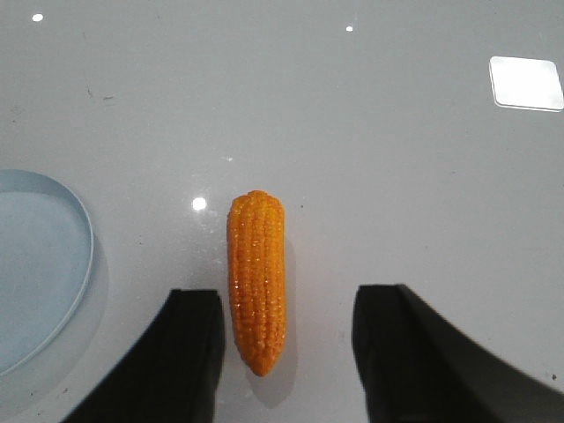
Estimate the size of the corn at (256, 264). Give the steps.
Physical size ≈ 13.6 cm
Edges: (255, 190), (258, 374)
Size in pixels = √((258 − 255)² + (374 − 190)²) = 184 px
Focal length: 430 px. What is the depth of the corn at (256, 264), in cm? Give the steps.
Depth = focal length × physical size / size in pixels = 430 × 13.6 / 184 = 31.8 cm
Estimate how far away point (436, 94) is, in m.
0.453
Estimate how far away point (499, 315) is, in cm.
33.3
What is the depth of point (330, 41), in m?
0.496
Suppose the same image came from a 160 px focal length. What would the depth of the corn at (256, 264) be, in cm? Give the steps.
Depth = focal length × physical size / size in pixels = 160 × 13.6 / 184 = 11.8 cm
